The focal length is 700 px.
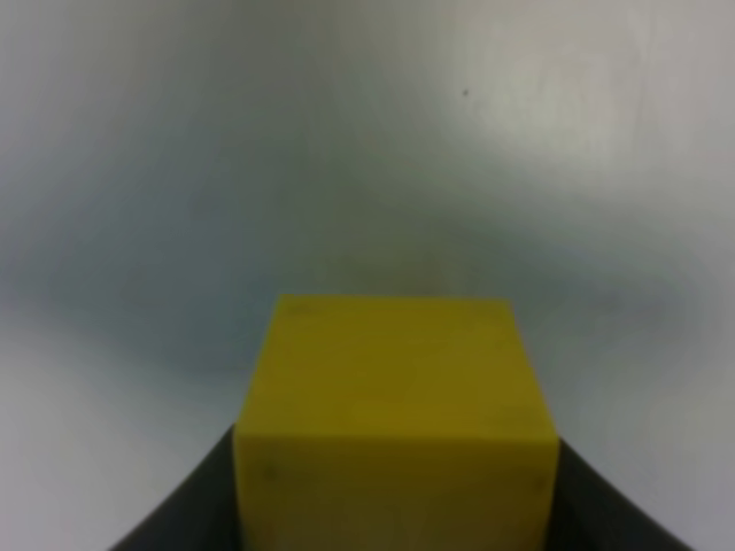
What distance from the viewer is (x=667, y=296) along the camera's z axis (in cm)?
13.7

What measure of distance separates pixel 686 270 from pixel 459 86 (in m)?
0.06

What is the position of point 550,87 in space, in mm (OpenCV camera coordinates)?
(32, -32, 122)

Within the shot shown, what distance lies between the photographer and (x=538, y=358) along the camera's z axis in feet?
0.47

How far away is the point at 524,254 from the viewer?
135mm

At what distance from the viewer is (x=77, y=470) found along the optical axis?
0.518 ft

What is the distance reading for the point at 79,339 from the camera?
145mm

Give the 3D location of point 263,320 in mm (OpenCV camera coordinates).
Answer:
(-21, 10, 141)

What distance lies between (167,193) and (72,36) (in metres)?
0.03

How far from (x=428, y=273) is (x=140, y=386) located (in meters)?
0.07

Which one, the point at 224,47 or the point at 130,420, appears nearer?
the point at 224,47

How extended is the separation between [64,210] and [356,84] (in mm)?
60

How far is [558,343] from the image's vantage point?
14.2 cm

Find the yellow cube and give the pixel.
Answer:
(396, 419)

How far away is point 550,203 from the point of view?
0.429 feet

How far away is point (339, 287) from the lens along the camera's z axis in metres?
0.14
